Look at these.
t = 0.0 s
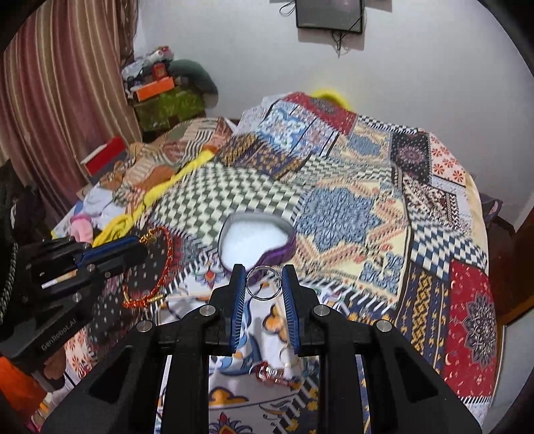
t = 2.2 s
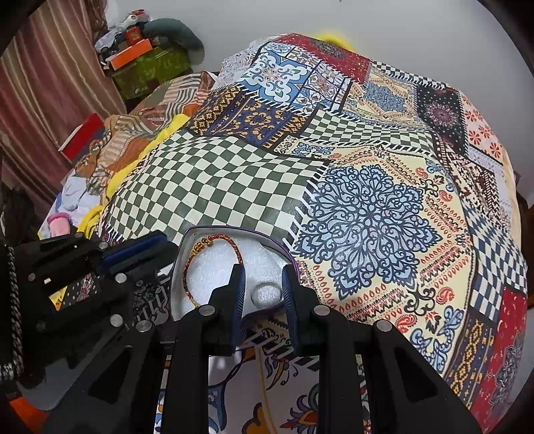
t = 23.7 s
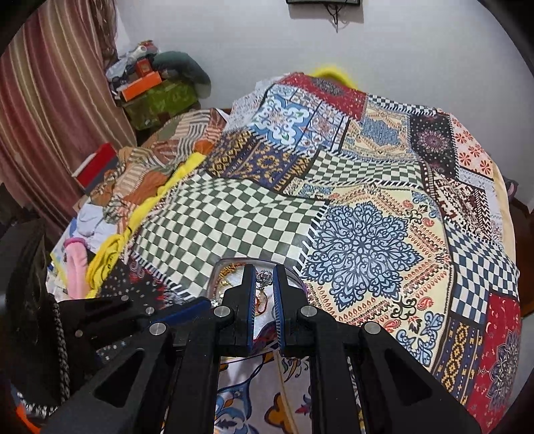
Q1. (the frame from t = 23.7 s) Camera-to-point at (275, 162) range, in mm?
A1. Roughly 368 millimetres.

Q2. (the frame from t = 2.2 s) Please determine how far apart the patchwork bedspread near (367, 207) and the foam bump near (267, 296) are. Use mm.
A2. Roughly 114 millimetres.

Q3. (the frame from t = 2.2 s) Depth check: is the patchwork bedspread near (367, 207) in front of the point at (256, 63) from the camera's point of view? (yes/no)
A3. Yes.

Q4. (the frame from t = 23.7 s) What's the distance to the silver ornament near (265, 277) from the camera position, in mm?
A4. Roughly 198 millimetres.

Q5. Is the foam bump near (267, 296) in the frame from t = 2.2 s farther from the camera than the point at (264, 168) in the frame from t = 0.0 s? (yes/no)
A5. No.

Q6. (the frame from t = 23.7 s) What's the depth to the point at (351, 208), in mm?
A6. Roughly 236 millimetres.

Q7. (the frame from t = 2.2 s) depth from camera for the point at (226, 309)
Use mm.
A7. Roughly 80 millimetres.

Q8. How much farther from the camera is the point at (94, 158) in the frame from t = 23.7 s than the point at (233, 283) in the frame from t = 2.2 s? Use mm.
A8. 687 millimetres.

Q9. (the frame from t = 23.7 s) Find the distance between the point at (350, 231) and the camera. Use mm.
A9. Roughly 215 millimetres.

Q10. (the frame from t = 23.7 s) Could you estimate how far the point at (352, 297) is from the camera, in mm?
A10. Roughly 178 millimetres.

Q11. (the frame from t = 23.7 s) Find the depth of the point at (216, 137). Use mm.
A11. Roughly 808 millimetres.

